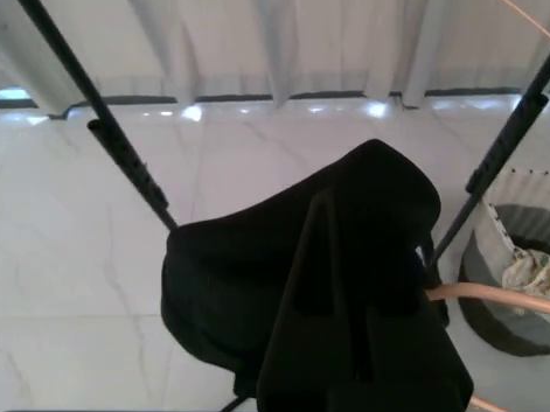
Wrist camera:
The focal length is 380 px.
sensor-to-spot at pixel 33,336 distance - 4 ft
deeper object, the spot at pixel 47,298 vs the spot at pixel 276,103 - the spot at pixel 276,103
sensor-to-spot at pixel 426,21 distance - 4 ft
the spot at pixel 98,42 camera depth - 5 ft
